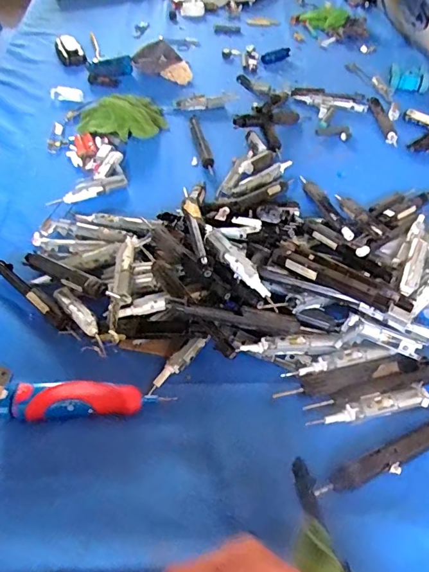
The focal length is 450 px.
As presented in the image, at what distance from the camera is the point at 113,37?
3.408 feet

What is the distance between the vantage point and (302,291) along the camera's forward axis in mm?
469

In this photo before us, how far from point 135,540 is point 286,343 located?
220mm

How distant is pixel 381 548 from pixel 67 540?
0.253 m

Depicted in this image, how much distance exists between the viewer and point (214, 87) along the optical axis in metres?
0.889

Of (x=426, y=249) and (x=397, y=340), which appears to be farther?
(x=426, y=249)

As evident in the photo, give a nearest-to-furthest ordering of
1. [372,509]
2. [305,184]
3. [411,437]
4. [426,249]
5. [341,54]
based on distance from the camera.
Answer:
[372,509] < [411,437] < [426,249] < [305,184] < [341,54]

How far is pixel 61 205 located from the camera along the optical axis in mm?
627

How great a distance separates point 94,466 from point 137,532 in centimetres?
6.8

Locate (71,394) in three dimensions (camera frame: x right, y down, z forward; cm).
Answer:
(-13.4, 10.1, 42.2)

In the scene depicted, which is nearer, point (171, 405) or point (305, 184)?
point (171, 405)

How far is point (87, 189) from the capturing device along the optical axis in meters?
0.638

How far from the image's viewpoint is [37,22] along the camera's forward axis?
1147 millimetres

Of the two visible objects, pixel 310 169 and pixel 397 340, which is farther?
pixel 310 169

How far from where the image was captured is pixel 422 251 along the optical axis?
1.721ft

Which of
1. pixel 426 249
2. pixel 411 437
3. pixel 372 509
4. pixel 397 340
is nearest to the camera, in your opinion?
pixel 372 509

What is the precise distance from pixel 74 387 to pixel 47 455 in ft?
0.205

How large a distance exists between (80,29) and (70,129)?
1.432 ft

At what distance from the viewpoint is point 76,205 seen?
634mm

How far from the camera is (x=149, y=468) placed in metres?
0.405

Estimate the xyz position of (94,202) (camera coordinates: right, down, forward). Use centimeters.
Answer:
(-17.1, -11.8, 64.3)

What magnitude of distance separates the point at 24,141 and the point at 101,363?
1.462ft

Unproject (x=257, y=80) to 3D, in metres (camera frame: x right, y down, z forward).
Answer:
(0.083, -0.401, 0.880)
